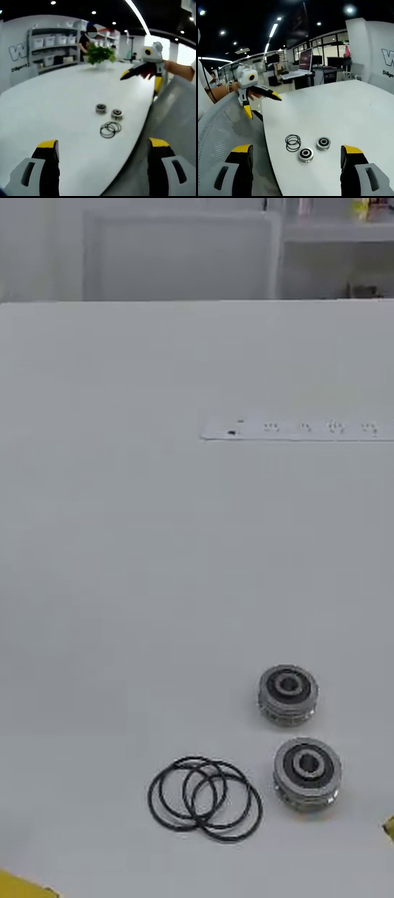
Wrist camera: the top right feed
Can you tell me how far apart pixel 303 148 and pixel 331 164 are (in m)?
0.093

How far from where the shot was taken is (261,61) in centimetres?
451.9

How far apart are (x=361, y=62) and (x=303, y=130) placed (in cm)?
237.2

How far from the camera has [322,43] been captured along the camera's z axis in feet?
11.148

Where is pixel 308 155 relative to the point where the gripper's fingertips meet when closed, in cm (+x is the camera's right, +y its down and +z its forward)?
(2.5, 7.4, 6.2)

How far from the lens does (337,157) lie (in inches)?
6.95

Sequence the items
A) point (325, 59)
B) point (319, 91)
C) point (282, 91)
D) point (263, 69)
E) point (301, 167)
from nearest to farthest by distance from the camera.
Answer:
point (301, 167) → point (319, 91) → point (282, 91) → point (325, 59) → point (263, 69)

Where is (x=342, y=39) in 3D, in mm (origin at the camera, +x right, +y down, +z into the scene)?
(1788, -2328, 2453)

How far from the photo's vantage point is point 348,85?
0.707 m

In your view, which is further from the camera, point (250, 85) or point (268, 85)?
point (268, 85)

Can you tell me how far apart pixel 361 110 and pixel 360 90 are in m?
0.359

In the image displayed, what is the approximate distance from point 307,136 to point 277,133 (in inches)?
4.26

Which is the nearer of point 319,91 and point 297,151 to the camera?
point 297,151

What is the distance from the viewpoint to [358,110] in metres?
0.351

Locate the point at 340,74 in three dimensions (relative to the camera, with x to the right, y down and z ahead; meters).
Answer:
(1.225, -0.677, 2.093)

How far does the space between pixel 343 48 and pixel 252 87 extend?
11.710 ft

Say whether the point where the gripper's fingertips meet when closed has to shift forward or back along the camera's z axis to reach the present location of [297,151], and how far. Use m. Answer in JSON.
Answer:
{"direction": "forward", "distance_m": 0.096}

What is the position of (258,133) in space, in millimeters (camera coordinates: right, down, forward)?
(-155, 143, 306)

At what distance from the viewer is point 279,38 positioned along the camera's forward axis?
344.1 cm

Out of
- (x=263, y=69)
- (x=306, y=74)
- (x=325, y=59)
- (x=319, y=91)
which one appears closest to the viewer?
(x=319, y=91)

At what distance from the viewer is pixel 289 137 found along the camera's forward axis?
0.268 meters

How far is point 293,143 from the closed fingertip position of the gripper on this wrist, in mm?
145

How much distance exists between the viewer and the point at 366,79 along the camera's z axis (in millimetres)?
1611

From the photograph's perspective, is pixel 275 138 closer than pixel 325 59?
Yes

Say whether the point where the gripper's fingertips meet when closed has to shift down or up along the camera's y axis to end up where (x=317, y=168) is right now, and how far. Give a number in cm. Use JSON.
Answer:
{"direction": "down", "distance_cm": 10.5}

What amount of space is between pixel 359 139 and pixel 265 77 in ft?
12.647

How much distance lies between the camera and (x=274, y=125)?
1.101 feet
